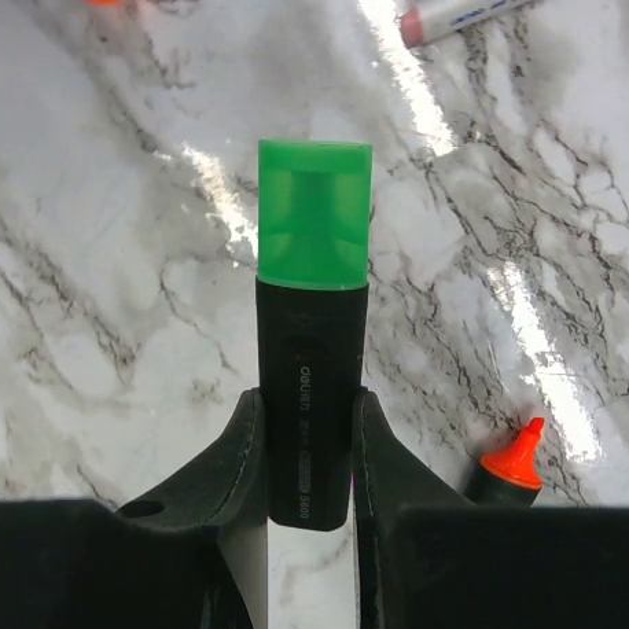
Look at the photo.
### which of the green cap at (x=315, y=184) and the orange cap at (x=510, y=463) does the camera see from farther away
orange cap

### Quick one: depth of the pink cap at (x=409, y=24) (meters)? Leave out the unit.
0.195

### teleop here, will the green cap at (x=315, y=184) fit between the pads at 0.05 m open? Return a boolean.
True

